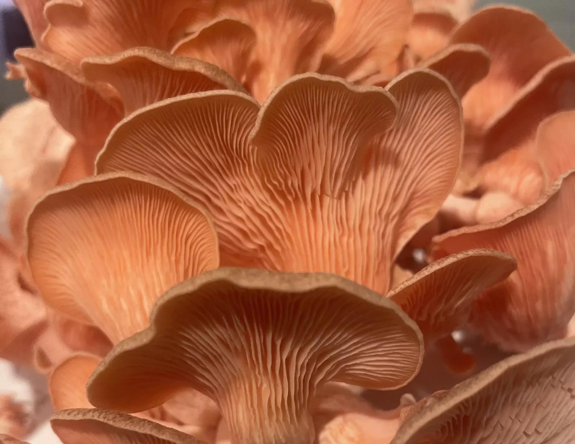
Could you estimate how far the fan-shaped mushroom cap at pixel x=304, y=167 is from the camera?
155 millimetres
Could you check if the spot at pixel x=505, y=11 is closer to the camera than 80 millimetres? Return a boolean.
false
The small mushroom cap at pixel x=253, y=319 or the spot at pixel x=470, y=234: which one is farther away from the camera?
the spot at pixel x=470, y=234
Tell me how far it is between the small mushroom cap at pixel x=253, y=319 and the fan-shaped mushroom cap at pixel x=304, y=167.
44 millimetres
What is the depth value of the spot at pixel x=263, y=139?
147 millimetres
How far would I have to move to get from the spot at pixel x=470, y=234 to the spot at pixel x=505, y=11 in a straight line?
69 millimetres
